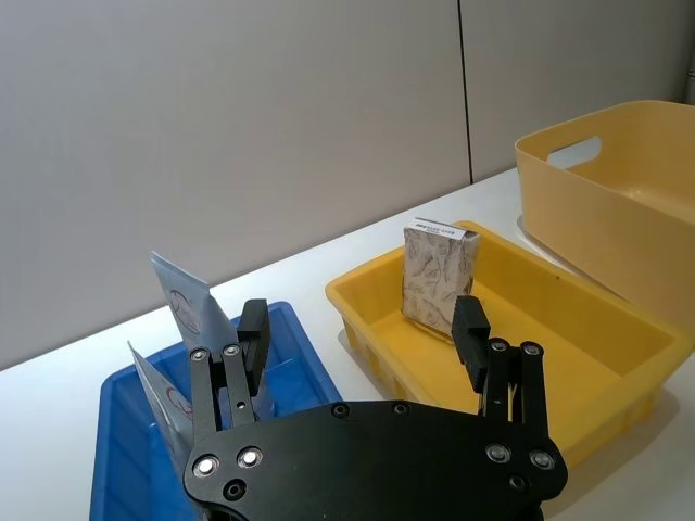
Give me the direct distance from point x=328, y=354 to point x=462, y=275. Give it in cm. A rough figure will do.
about 16 cm
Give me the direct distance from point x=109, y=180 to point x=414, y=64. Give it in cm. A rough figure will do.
about 40 cm
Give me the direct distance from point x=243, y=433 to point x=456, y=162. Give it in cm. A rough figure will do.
about 63 cm
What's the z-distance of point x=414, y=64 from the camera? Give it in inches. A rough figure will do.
about 22 in
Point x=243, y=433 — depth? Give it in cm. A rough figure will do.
about 12 cm
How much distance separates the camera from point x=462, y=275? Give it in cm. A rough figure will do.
about 38 cm
